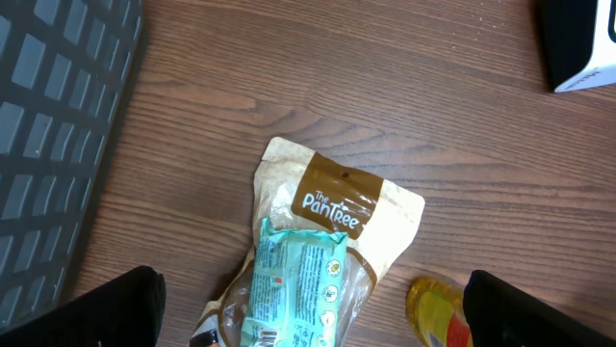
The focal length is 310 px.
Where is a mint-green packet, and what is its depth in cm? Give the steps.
Location: (292, 314)
Endpoints: (252, 281), (340, 293)
Apparent size = sqrt((340 - 252)**2 + (293 - 281)**2) = 89 px
Actual size ~ 7.1 cm
Distance = focal length * actual size / apparent size = 310 * 7.1 / 89 = 24.7 cm
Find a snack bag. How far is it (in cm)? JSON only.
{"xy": [315, 194], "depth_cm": 27.1}
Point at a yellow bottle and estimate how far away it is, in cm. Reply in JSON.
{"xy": [435, 312], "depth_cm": 25.3}
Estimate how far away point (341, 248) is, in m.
0.246
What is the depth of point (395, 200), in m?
0.280
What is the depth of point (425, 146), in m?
0.317
